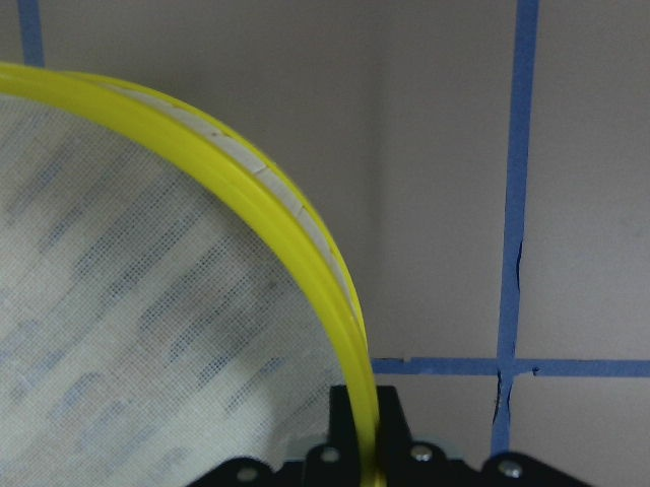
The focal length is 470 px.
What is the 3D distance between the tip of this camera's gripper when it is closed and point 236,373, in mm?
47

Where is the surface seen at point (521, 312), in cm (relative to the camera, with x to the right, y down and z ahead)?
(10.0, 3.8, 24.7)

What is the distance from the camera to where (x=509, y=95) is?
0.742ft

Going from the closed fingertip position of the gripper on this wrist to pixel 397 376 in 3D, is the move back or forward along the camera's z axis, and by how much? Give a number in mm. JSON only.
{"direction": "forward", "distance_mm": 95}

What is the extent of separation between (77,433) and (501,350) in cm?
20.1

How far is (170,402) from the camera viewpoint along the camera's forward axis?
0.171m

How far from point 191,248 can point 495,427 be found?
0.200 meters

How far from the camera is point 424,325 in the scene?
0.249m

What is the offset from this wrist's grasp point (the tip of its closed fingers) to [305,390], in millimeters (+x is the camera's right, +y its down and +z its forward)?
(-20, -8, 4)

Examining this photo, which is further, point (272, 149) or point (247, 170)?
point (272, 149)

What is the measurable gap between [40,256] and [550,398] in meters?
0.253

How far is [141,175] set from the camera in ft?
0.489

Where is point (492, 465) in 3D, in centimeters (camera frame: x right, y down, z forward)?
(3.7, 5.1, 10.7)

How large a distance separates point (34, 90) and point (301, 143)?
0.132m

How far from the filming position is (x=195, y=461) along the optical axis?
0.174 metres

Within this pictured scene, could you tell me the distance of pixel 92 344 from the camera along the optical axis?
0.167m

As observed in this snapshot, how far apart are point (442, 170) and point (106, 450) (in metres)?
0.189

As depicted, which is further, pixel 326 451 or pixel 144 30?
pixel 144 30

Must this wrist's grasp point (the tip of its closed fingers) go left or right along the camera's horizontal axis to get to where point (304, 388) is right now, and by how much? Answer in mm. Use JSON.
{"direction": "left", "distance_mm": 20}

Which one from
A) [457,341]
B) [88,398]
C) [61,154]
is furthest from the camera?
[457,341]

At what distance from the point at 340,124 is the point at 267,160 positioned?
0.328 feet

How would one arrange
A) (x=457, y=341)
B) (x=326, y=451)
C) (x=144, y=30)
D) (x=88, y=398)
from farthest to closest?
(x=457, y=341) → (x=144, y=30) → (x=88, y=398) → (x=326, y=451)

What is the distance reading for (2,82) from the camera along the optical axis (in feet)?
0.371

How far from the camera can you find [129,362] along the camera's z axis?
0.553ft

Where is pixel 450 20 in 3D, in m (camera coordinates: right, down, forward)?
(0.056, -0.103, 0.220)

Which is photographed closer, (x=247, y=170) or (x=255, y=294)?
(x=247, y=170)

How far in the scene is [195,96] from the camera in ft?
0.749
